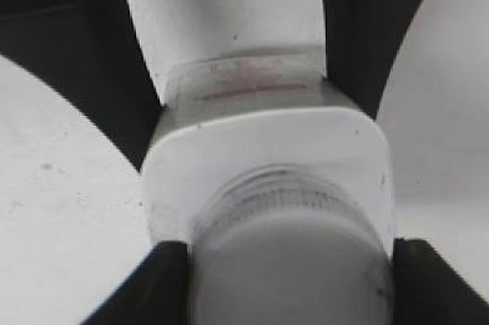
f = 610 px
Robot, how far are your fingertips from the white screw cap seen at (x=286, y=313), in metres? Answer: 0.008
